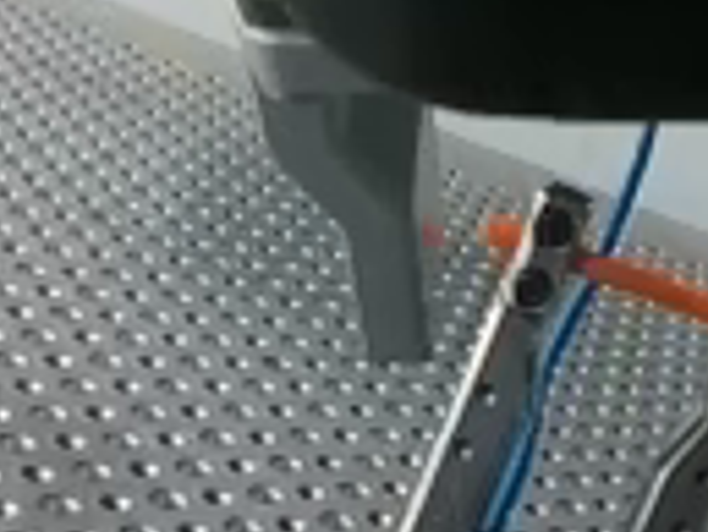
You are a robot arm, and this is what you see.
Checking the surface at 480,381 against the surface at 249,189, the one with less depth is the surface at 480,381.
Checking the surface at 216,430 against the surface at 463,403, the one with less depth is the surface at 463,403.
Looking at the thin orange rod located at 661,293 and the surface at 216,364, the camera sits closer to the thin orange rod located at 661,293.
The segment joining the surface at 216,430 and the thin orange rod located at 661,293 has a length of 12.1 inches.
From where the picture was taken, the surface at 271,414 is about 19.6 inches away.
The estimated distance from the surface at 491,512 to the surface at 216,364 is 12.9 inches.
